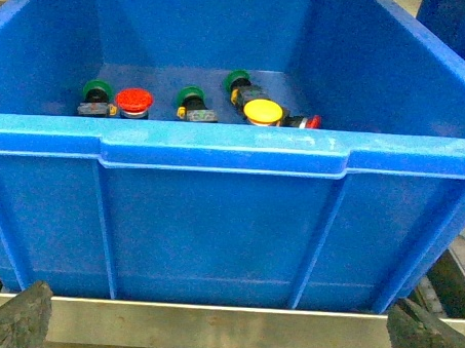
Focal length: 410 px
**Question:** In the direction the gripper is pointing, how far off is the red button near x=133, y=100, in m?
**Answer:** 0.430 metres in the pointing direction.

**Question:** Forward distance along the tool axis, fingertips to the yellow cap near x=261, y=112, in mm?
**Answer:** The yellow cap near x=261, y=112: 418 millimetres.

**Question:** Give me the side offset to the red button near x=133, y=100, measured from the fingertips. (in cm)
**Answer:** It's 6.6 centimetres left.

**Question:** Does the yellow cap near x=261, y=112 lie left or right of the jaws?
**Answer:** Right, I think.

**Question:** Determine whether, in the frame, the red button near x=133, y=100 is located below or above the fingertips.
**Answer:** In the frame, the red button near x=133, y=100 is above the fingertips.

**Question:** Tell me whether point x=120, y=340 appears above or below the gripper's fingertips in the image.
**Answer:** Point x=120, y=340 appears below the gripper's fingertips in the image.

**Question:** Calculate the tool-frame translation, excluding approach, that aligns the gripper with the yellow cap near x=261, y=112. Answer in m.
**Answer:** Go 0.091 metres right and 0.077 metres down.

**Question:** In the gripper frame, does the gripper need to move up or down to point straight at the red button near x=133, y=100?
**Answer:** It's down in the gripper's frame.

